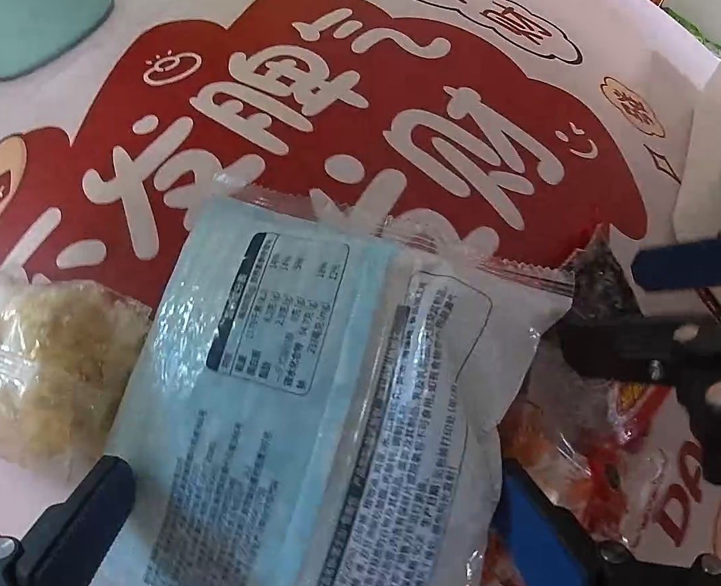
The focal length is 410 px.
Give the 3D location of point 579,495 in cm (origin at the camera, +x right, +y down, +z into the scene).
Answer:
(6.5, 5.5, 9.7)

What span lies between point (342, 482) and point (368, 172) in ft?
0.40

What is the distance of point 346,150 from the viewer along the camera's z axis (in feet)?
0.56

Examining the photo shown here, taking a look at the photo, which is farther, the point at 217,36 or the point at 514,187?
the point at 217,36

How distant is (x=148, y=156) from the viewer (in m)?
0.16

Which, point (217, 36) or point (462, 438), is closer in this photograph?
point (462, 438)

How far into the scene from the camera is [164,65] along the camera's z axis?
18.9cm

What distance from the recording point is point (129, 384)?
0.339 ft

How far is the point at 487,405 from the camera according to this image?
0.323 ft

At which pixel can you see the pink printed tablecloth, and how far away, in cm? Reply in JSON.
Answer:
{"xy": [374, 111], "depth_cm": 18.2}

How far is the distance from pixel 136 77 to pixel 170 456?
0.20 m

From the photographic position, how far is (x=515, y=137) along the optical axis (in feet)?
0.61

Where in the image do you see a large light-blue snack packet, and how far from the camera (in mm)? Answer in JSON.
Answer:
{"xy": [321, 426], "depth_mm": 97}

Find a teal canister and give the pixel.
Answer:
(18,3)

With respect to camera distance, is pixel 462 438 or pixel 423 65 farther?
pixel 423 65

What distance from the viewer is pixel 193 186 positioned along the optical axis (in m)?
0.16

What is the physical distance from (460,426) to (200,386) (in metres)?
0.07

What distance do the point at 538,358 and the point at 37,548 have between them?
0.523 feet

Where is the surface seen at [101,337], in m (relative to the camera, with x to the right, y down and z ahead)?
(-0.076, 0.012, 0.104)

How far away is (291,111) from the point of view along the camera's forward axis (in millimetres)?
177
